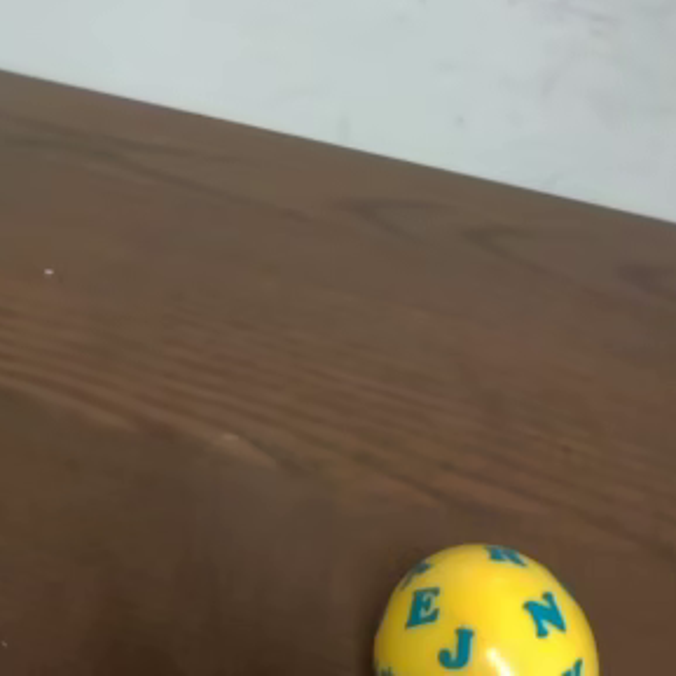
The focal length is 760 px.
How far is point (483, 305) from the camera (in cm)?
45.5
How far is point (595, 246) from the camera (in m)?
0.54
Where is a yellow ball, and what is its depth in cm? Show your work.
Pixel: (483, 616)
Opposite edges: (387, 610), (581, 610)
Apparent size = 581 − 387 = 194 px
Physical size ≈ 5.6 cm
Distance from the camera = focal length × physical size ÷ apparent size = 760 × 5.6 ÷ 194 = 21.9 cm
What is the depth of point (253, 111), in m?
0.60
